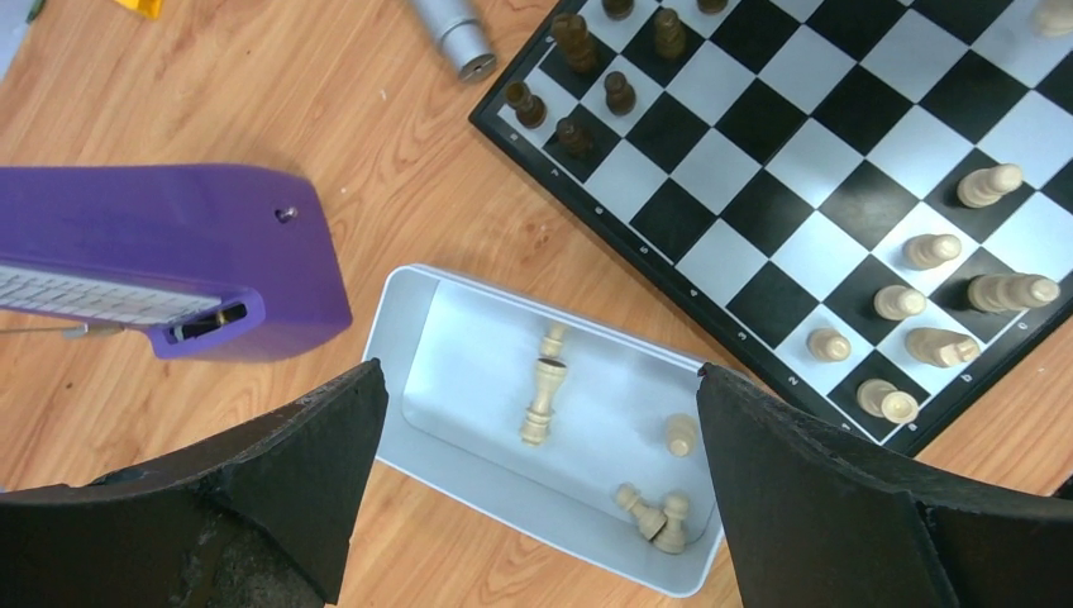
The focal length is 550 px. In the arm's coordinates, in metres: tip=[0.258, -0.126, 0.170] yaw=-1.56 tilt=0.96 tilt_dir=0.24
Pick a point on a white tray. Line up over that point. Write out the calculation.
White tray: at (459, 329)
Spot straight below the gripper: (625, 351)
Gap right in the picture ≈ -0.098 m
Gap up in the picture ≈ 0.010 m
Picture right, in the arm's axes = (cos(yaw), sin(yaw)) = (cos(-1.56), sin(-1.56)) = (0.011, -1.000)
Picture up, in the arm's axes = (-sin(yaw), cos(yaw)) = (1.000, 0.011)
Move = gap right × picture right + gap up × picture up = -0.098 × (0.011, -1.000) + 0.010 × (1.000, 0.011) = (0.009, 0.098) m
New position = tip + move = (0.258, -0.126) + (0.009, 0.098) = (0.267, -0.028) m
Length of the move = √(0.009² + 0.098²) = 0.098 m
Lined up before the move (within 0.02 m)? 0.098 ≥ 0.02, so no
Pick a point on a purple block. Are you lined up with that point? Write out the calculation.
Purple block: at (210, 231)
Spot straight below the gripper: (625, 351)
Gap right in the picture ≈ -0.194 m
Gap up in the picture ≈ 0.057 m
Picture right, in the arm's axes = (cos(yaw), sin(yaw)) = (cos(-1.56), sin(-1.56)) = (0.011, -1.000)
Picture up, in the arm's axes = (-sin(yaw), cos(yaw)) = (1.000, 0.011)
Move = gap right × picture right + gap up × picture up = -0.194 × (0.011, -1.000) + 0.057 × (1.000, 0.011) = (0.055, 0.195) m
New position = tip + move = (0.258, -0.126) + (0.055, 0.195) = (0.313, 0.069) m
Length of the move = √(0.055² + 0.195²) = 0.203 m
Lined up (within 0.02 m)? 0.203 ≥ 0.02, so no
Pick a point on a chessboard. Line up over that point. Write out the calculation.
Chessboard: at (795, 146)
Spot straight below the gripper: (625, 351)
Gap right in the picture ≈ 0.083 m
Gap up in the picture ≈ 0.101 m
Picture right, in the arm's axes = (cos(yaw), sin(yaw)) = (cos(-1.56), sin(-1.56)) = (0.011, -1.000)
Picture up, in the arm's axes = (-sin(yaw), cos(yaw)) = (1.000, 0.011)
Move = gap right × picture right + gap up × picture up = 0.083 × (0.011, -1.000) + 0.101 × (1.000, 0.011) = (0.102, -0.082) m
New position = tip + move = (0.258, -0.126) + (0.102, -0.082) = (0.360, -0.208) m
Length of the move = √(0.102² + (-0.082)²) = 0.131 m
Lined up before the move (within 0.02 m)? 0.131 ≥ 0.02, so no
